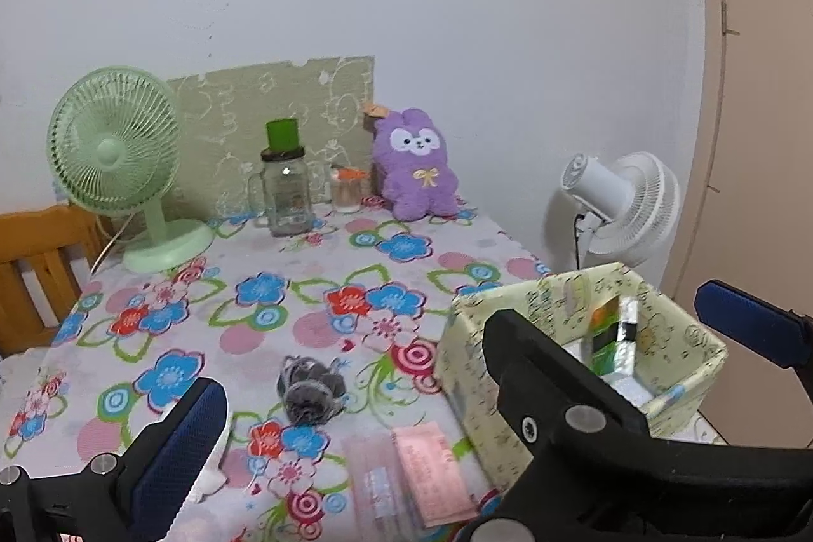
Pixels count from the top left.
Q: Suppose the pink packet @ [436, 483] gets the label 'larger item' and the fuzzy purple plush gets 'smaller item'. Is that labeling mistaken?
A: Yes
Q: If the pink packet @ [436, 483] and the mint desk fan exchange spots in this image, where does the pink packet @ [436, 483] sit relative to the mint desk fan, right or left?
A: Left
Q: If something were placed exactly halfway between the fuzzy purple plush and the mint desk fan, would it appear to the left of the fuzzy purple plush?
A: Yes
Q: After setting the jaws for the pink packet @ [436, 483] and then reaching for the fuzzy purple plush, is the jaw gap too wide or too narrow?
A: Too narrow
